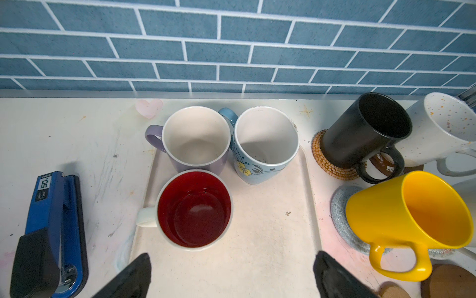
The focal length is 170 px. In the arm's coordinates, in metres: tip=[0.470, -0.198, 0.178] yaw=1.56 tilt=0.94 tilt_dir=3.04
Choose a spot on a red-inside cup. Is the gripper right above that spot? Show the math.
Red-inside cup: pixel (194, 207)
Going straight down, the gripper lands at: (215, 256)
Gap right in the image ~ -0.036 m
Gap up in the image ~ 0.064 m
Image right, in the arm's axes = (cos(yaw), sin(yaw)) = (cos(1.56), sin(1.56)) = (0.011, 1.000)
Image up, in the arm's axes = (-sin(yaw), cos(yaw)) = (-1.000, 0.011)
Move = gap right * image right + gap up * image up = -0.036 * (0.011, 1.000) + 0.064 * (-1.000, 0.011) = (-0.064, -0.035) m
Goal = tip + move = (0.470, -0.198) + (-0.064, -0.035) = (0.406, -0.233) m
Length of the move = sqrt((-0.064)**2 + (-0.035)**2) = 0.073 m
Lined up (within 0.02 m)? 0.073 >= 0.02, so no
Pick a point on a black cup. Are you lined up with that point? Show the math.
Black cup: pixel (366, 131)
Going straight down, the gripper lands at: (215, 256)
Gap right in the image ~ 0.205 m
Gap up in the image ~ 0.146 m
Image right, in the arm's axes = (cos(yaw), sin(yaw)) = (cos(1.56), sin(1.56)) = (0.011, 1.000)
Image up, in the arm's axes = (-sin(yaw), cos(yaw)) = (-1.000, 0.011)
Move = gap right * image right + gap up * image up = 0.205 * (0.011, 1.000) + 0.146 * (-1.000, 0.011) = (-0.144, 0.207) m
Goal = tip + move = (0.470, -0.198) + (-0.144, 0.207) = (0.326, 0.009) m
Length of the move = sqrt((-0.144)**2 + 0.207**2) = 0.252 m
Lined up (within 0.02 m)? 0.252 >= 0.02, so no
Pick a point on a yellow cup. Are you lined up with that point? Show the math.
Yellow cup: pixel (410, 216)
Going straight down, the gripper lands at: (215, 256)
Gap right in the image ~ 0.204 m
Gap up in the image ~ 0.034 m
Image right, in the arm's axes = (cos(yaw), sin(yaw)) = (cos(1.56), sin(1.56)) = (0.011, 1.000)
Image up, in the arm's axes = (-sin(yaw), cos(yaw)) = (-1.000, 0.011)
Move = gap right * image right + gap up * image up = 0.204 * (0.011, 1.000) + 0.034 * (-1.000, 0.011) = (-0.032, 0.204) m
Goal = tip + move = (0.470, -0.198) + (-0.032, 0.204) = (0.438, 0.006) m
Length of the move = sqrt((-0.032)**2 + 0.204**2) = 0.206 m
Lined up (within 0.02 m)? 0.206 >= 0.02, so no
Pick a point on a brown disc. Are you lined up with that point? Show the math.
Brown disc: pixel (378, 161)
Going straight down, the gripper lands at: (215, 256)
Gap right in the image ~ 0.310 m
Gap up in the image ~ 0.149 m
Image right, in the arm's axes = (cos(yaw), sin(yaw)) = (cos(1.56), sin(1.56)) = (0.011, 1.000)
Image up, in the arm's axes = (-sin(yaw), cos(yaw)) = (-1.000, 0.011)
Move = gap right * image right + gap up * image up = 0.310 * (0.011, 1.000) + 0.149 * (-1.000, 0.011) = (-0.146, 0.312) m
Goal = tip + move = (0.470, -0.198) + (-0.146, 0.312) = (0.324, 0.114) m
Length of the move = sqrt((-0.146)**2 + 0.312**2) = 0.344 m
Lined up (within 0.02 m)? 0.344 >= 0.02, so no
